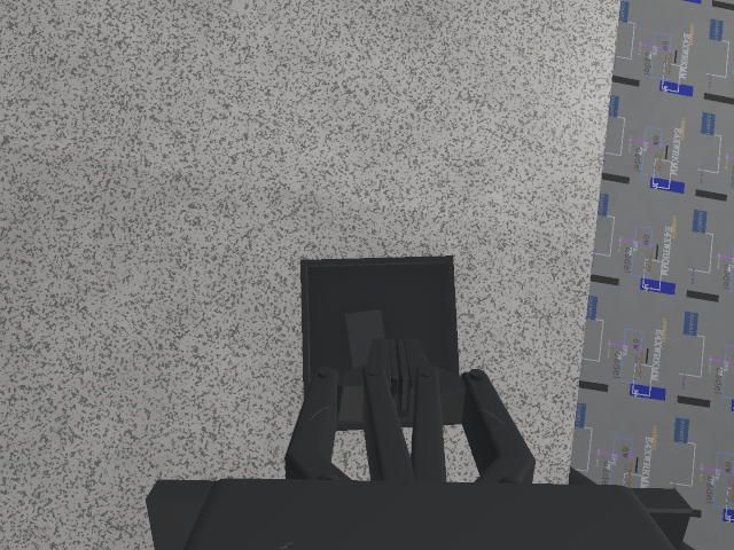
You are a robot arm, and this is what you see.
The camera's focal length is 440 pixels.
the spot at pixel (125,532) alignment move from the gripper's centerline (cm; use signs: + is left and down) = (+19.3, +20.9)
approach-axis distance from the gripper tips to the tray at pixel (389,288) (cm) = 19.0
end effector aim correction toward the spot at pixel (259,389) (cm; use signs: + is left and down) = (+9.6, +11.5)
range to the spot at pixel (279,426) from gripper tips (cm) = 21.8
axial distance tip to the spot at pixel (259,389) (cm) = 15.5
